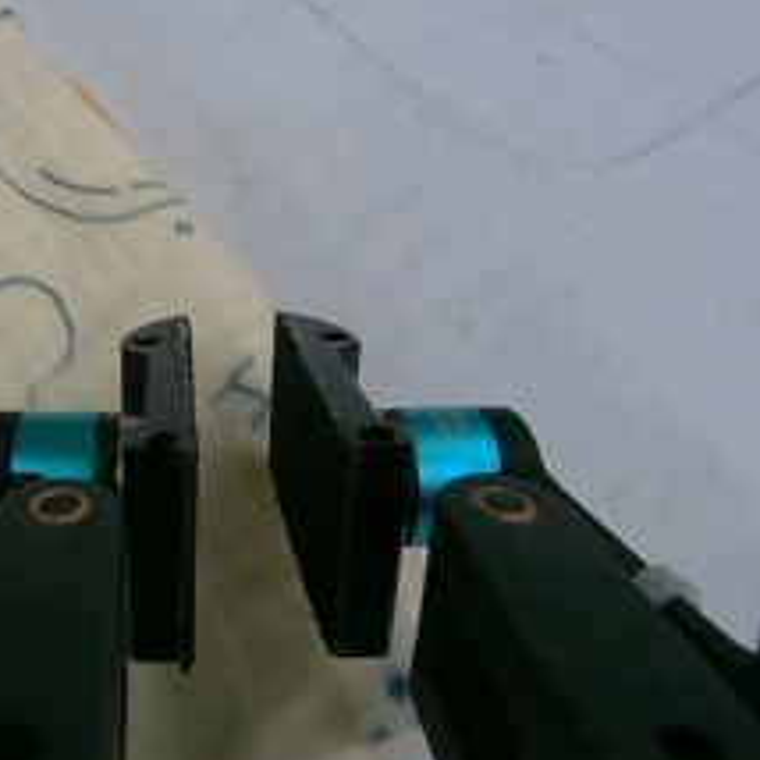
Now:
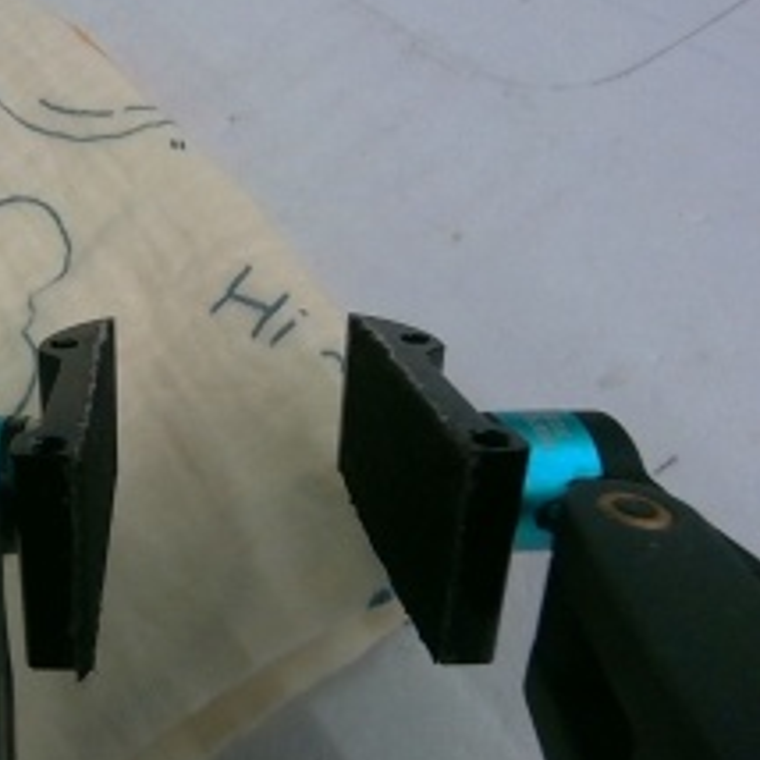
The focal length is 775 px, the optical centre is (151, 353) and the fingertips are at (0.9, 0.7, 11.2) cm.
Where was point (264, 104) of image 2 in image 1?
[272, 170]
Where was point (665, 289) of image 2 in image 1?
[677, 395]
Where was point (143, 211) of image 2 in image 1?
[147, 298]
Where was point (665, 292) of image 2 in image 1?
[676, 399]
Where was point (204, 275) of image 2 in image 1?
[206, 366]
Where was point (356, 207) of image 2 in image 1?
[364, 292]
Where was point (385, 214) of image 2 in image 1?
[393, 300]
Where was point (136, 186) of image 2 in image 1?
[140, 272]
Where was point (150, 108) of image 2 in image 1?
[157, 184]
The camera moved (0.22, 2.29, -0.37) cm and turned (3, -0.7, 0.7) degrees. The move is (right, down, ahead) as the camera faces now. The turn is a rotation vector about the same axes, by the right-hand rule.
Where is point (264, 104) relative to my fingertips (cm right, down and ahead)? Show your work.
Match in image 1: (272, 170)
Lens distortion: small
Without the rotation = (272, 170) rotated by (-3, 0.7, -0.7) degrees = (278, 211)
Disparity in y = 211 − 104 = 107 px
Pixels from centre = 211 − 353 = -142 px
Depth = (focal length × move down − pixels from centre × move ahead) / disparity = (775 × 2.29 − (-142) × (-0.37)) / 107 = (1774.75 − 52.54) / 107 = 1722.21 / 107 = 16.1 cm
Right of the camera = (x − centre x) × depth / focal length = (264 − 151) × 16.1 / 775 = 2.3 cm
Down from the camera = (y − centre y) × depth / focal length = (104 − 353) × 16.1 / 775 = -5.2 cm
From the fingertips = (right, down, depth) − fingertips = (2.3, -5.2, 16.1) − (0.9, 0.7, 11.2) = (1.4, -5.9, 4.9) cm
Would closing now pinch that exact spot? no
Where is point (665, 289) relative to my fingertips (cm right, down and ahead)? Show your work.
Match in image 1: (677, 395)
Lens distortion: small
Without the rotation = (677, 395) rotated by (-3, 0.7, -0.7) degrees = (694, 430)
Disparity in y = 430 − 289 = 141 px
Pixels from centre = 430 − 353 = 77 px
Depth = (focal length × move down − pixels from centre × move ahead) / disparity = (775 × 2.29 − 77 × (-0.37)) / 141 = (1774.75 − (-28.49)) / 141 = 1803.24 / 141 = 12.8 cm
Right of the camera = (x − centre x) × depth / focal length = (665 − 151) × 12.8 / 775 = 8.5 cm
Down from the camera = (y − centre y) × depth / focal length = (289 − 353) × 12.8 / 775 = -1.1 cm
From the fingertips = (right, down, depth) − fingertips = (8.5, -1.1, 12.8) − (0.9, 0.7, 11.2) = (7.6, -1.8, 1.6) cm
Would closing now pinch that exact spot? no
